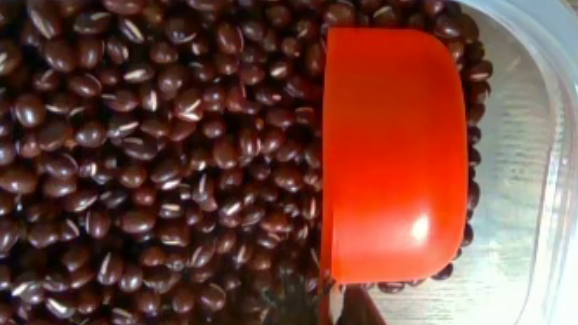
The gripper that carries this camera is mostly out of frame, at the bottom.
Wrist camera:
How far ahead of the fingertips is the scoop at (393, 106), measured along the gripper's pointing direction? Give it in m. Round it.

Close to 0.03 m.

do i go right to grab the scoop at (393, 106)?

yes

